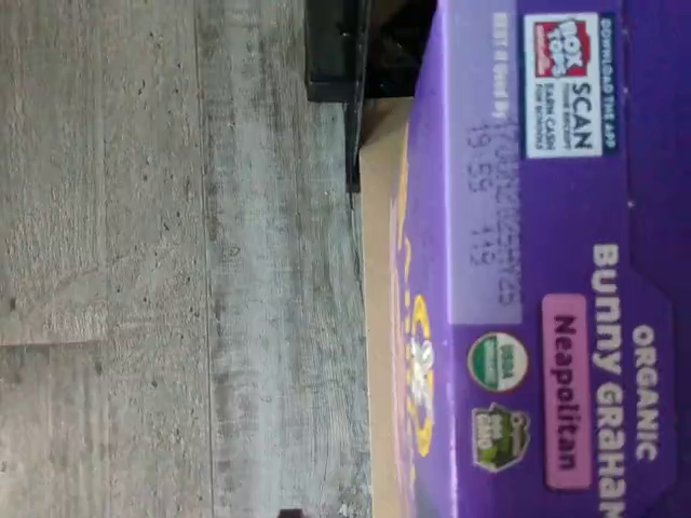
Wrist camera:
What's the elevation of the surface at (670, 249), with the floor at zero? 27.6 cm
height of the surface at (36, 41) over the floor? 0.0 cm
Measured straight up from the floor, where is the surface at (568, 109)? 27.6 cm
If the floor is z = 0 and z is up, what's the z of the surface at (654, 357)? 27.6 cm
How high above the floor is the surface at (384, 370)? 7.5 cm
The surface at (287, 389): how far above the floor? 0.0 cm
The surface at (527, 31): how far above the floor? 27.5 cm
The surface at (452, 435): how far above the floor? 27.1 cm
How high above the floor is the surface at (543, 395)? 27.4 cm
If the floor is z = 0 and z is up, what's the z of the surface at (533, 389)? 27.4 cm
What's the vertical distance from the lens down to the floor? 38.2 cm
